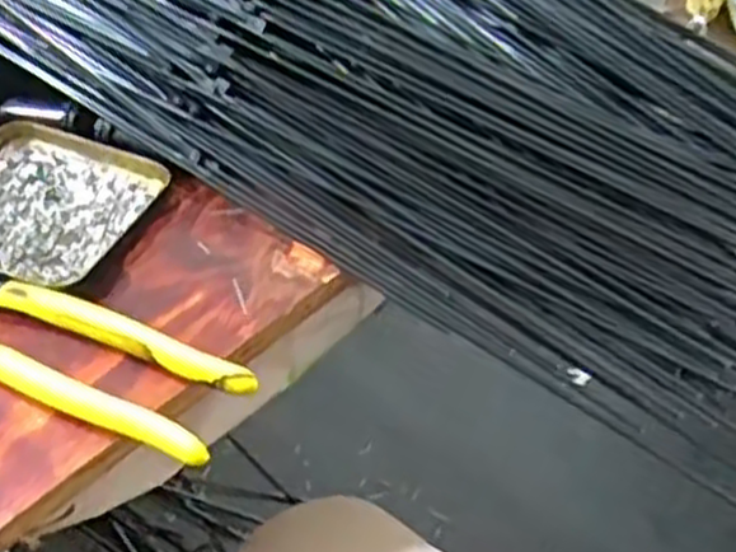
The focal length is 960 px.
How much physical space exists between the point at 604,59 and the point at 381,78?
11.5 centimetres

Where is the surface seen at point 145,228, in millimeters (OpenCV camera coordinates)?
(-107, -23, 458)

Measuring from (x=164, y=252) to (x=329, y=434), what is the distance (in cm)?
80.4

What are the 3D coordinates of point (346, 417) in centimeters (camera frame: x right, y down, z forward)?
(-2.8, 18.0, 122.0)

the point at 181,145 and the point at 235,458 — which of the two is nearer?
the point at 181,145

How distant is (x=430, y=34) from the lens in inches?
19.62

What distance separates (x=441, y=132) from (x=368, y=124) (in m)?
0.037

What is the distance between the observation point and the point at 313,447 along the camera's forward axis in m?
1.216

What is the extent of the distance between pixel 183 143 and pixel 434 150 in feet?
0.405

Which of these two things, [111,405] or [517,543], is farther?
[517,543]

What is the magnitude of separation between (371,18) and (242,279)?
0.163 metres

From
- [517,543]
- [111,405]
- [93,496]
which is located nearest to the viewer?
[111,405]

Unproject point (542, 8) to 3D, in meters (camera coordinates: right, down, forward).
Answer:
(0.092, -0.141, 0.510)

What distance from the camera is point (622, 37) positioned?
504 millimetres

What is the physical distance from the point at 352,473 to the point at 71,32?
31.74 inches

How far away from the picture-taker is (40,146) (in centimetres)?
47.4

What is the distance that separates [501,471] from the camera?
119.2cm

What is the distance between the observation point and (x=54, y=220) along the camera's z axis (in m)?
0.445

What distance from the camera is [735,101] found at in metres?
0.489

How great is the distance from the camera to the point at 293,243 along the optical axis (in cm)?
45.2

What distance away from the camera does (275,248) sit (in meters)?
0.448

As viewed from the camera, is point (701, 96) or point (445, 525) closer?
point (701, 96)

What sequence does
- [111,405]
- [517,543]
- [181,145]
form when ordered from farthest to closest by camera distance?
[517,543], [181,145], [111,405]
